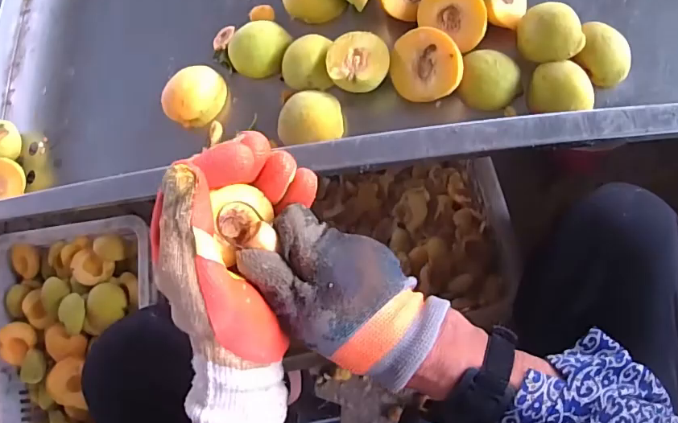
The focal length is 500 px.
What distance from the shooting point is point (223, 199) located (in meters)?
0.31

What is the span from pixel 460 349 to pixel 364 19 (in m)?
0.36

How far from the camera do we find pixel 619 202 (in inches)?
12.67

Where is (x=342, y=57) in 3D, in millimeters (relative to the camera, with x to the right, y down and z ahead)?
(5, -145, 451)

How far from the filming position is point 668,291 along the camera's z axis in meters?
0.30

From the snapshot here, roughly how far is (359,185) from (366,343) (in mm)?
448

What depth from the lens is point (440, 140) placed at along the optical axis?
0.39m

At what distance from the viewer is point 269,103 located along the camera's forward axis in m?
0.50

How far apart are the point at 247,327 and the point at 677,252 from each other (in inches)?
12.28

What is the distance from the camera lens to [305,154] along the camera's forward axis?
1.364 feet

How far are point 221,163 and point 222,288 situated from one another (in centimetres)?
7.8

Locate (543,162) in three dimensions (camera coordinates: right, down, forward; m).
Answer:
(0.336, -0.081, 0.764)

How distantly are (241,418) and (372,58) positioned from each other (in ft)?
1.07

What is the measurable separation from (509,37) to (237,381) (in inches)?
15.38

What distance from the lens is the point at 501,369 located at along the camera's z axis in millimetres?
289

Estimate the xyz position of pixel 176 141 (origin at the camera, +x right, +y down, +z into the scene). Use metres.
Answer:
(-0.179, -0.078, 0.525)

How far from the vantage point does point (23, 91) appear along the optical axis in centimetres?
59.0

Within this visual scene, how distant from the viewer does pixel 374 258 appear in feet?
1.05
